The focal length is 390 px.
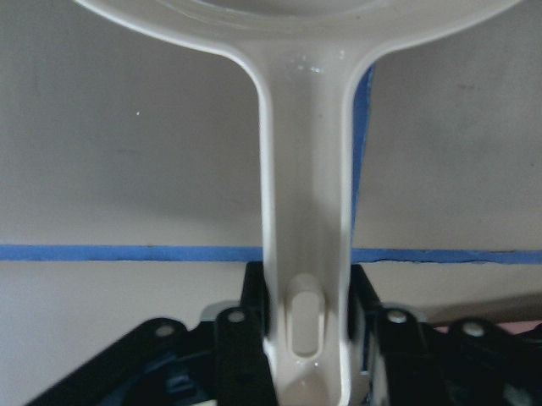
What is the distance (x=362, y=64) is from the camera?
5.38 inches

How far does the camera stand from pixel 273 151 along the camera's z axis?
141 mm

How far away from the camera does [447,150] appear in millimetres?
198

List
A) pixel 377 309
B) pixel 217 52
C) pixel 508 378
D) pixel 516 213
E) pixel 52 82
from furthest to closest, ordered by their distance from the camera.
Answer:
pixel 516 213 > pixel 52 82 > pixel 217 52 > pixel 377 309 > pixel 508 378

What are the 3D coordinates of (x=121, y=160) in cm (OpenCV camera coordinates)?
(-7.4, -2.0, 19.0)

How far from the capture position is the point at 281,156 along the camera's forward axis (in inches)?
5.59

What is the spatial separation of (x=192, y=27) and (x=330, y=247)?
0.10 m

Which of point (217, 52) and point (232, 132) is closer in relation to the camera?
point (217, 52)

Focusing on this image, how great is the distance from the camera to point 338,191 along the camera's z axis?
14.2cm

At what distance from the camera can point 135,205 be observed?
198 millimetres

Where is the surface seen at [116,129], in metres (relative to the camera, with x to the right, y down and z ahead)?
(-0.075, -0.034, 0.186)

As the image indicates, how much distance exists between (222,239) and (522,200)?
161mm

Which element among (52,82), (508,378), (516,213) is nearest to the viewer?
(508,378)

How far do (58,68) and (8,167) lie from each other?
5.5 cm

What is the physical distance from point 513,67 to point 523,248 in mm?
99

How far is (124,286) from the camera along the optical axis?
21.1cm

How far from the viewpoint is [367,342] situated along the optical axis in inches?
4.65

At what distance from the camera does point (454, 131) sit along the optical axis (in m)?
0.20

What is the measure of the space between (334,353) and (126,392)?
82mm

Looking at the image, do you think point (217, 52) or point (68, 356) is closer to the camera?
point (217, 52)

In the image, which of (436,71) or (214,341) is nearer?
(214,341)

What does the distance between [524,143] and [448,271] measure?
0.257 feet

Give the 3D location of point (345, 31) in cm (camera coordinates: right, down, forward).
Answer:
(2.6, -6.2, 14.2)
